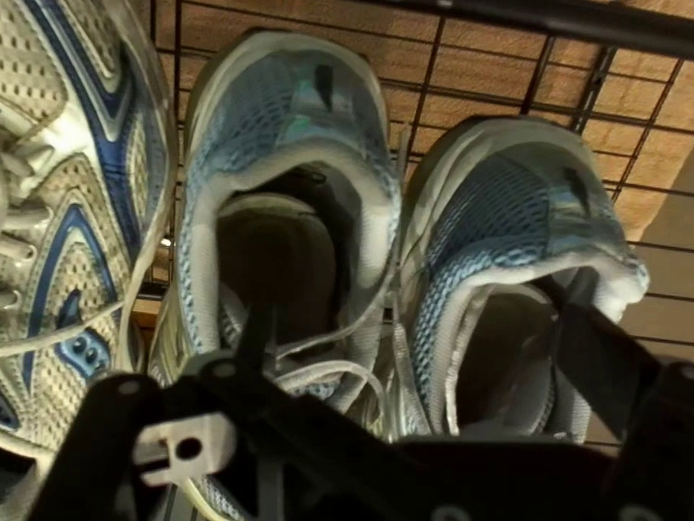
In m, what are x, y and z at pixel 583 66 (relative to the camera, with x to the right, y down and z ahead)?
(0.242, -0.199, 0.563)

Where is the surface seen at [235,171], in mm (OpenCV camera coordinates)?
(-32, -25, 149)

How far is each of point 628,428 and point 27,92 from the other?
0.195 m

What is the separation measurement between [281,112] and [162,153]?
0.278 feet

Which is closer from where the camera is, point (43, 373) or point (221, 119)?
point (221, 119)

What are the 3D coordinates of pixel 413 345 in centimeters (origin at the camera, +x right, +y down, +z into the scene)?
(2.6, 3.4, 21.6)

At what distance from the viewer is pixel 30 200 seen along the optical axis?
0.185 metres

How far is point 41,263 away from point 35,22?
0.277 feet

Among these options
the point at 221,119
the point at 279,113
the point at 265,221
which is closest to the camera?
the point at 279,113

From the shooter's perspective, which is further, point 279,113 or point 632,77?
point 632,77

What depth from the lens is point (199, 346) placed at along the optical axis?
180 millimetres

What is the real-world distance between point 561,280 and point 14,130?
8.82 inches

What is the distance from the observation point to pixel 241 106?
0.550ft

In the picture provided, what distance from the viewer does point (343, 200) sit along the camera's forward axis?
216 millimetres

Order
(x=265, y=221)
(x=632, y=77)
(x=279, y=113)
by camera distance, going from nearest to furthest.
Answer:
(x=279, y=113), (x=265, y=221), (x=632, y=77)

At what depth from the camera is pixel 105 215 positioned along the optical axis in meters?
0.202

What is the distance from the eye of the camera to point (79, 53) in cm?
17.4

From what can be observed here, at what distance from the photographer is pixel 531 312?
0.246 meters

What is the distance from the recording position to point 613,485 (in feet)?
0.252

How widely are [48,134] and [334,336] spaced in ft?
0.409

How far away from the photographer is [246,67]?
193mm
